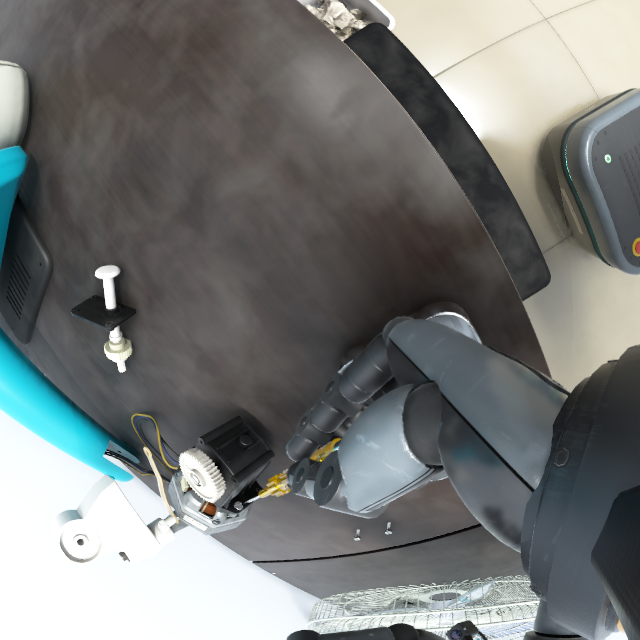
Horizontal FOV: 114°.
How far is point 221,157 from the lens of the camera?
0.557 feet

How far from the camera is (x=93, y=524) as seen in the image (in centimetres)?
16.9

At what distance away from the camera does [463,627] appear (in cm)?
16.1

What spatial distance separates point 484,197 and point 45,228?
1.766 feet

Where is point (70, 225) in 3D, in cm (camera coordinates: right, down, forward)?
(-21.8, -8.3, 21.4)

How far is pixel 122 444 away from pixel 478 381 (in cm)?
39.4

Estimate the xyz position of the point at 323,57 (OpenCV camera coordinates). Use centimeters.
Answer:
(0.2, -14.2, 13.4)

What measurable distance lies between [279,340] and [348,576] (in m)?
0.423

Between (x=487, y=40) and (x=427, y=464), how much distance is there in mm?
1050

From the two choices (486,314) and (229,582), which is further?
(229,582)

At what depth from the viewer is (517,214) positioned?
0.396 metres

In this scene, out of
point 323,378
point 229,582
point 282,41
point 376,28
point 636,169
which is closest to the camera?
point 282,41

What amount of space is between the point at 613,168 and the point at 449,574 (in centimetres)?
86.4

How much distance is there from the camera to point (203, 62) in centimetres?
14.4

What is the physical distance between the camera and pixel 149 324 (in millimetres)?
237

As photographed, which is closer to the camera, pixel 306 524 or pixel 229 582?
pixel 306 524

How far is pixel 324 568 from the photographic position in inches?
15.05

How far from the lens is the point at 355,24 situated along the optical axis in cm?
56.8

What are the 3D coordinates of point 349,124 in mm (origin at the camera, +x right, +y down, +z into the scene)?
(16, -104, 149)

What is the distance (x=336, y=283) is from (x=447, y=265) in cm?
6.6

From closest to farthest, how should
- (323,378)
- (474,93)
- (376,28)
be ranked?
(323,378), (376,28), (474,93)

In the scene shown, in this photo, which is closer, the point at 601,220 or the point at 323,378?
the point at 323,378

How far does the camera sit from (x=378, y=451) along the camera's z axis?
85 millimetres
